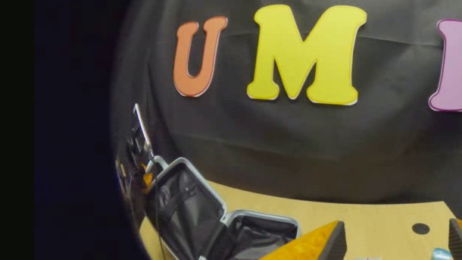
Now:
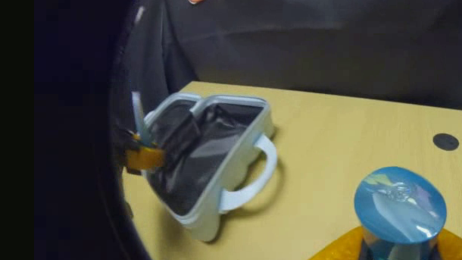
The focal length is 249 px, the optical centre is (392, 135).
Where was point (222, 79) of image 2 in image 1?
[223, 180]
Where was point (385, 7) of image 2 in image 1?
[367, 136]
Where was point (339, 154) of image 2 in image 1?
[357, 253]
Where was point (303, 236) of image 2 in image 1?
out of view
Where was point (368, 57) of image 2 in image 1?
[354, 173]
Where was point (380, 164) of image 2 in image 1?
[387, 256]
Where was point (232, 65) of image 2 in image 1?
[232, 174]
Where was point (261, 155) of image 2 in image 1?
hidden
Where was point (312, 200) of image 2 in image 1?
out of view
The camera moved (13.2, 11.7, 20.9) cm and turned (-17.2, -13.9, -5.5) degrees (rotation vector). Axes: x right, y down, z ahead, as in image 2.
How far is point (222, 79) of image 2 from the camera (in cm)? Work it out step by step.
Match in image 1: (223, 180)
Lens distortion: too large to triangulate
Depth: about 64.6 cm
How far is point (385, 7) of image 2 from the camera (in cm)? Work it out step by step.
Match in image 1: (367, 136)
Lens distortion: too large to triangulate
Depth: about 51.1 cm
